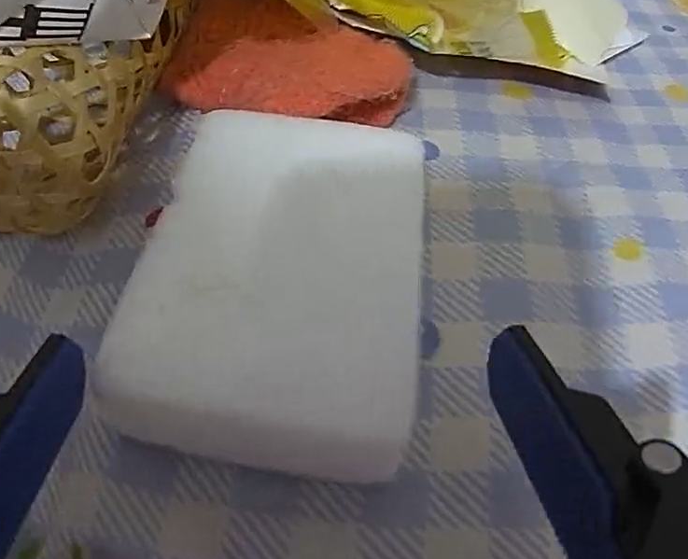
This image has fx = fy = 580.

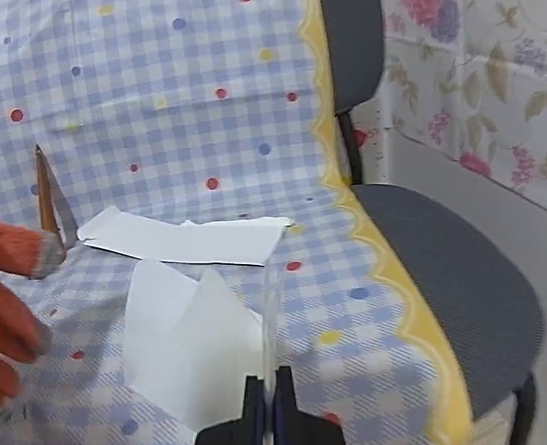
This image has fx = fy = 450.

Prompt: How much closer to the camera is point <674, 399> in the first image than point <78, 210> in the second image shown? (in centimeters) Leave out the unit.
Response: 38.8

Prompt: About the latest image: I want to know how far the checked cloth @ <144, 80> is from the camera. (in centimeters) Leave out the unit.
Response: 49.4

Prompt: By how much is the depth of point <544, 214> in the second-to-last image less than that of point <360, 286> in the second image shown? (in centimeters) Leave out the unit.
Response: 15.5

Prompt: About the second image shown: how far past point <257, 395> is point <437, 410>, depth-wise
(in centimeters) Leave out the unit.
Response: 13.5

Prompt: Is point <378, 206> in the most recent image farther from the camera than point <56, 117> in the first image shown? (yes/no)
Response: Yes

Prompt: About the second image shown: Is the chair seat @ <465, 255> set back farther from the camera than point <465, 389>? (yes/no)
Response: Yes

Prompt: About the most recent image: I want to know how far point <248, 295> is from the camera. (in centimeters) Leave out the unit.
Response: 35.7

